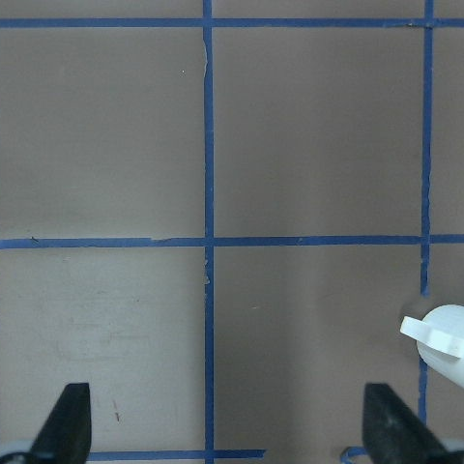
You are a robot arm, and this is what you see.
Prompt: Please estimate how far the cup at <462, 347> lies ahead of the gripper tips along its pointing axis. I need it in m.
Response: 0.241m.

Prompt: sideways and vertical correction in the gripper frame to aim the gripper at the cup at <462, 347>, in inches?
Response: 9.4in to the right and 2.9in down.

